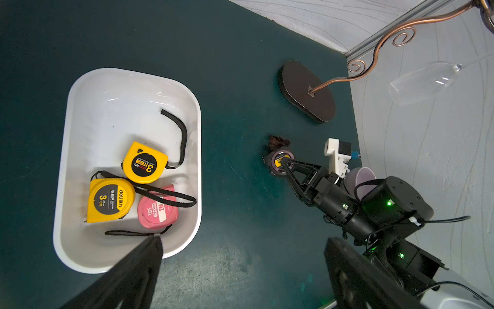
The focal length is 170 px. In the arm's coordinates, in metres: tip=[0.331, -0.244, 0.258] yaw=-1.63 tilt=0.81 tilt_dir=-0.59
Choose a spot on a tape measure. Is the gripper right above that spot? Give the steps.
Tape measure: at (112, 192)
Going straight down, the gripper lands at: (180, 207)
Error right in the picture ~ -0.096 m
Error up in the picture ~ 0.024 m
Picture right, in the arm's axes = (cos(yaw), sin(yaw)) = (cos(-1.63), sin(-1.63)) = (-0.059, -0.998)
Picture up, in the arm's axes = (-sin(yaw), cos(yaw)) = (0.998, -0.059)
Move = error right * picture right + error up * picture up = -0.096 * (-0.059, -0.998) + 0.024 * (0.998, -0.059) = (0.030, 0.094) m
Target = tip + move = (0.331, -0.244) + (0.030, 0.094) = (0.361, -0.150) m
Length of the move = sqrt(0.030**2 + 0.094**2) = 0.099 m
Lined up (within 0.02 m)? 0.099 >= 0.02, so no
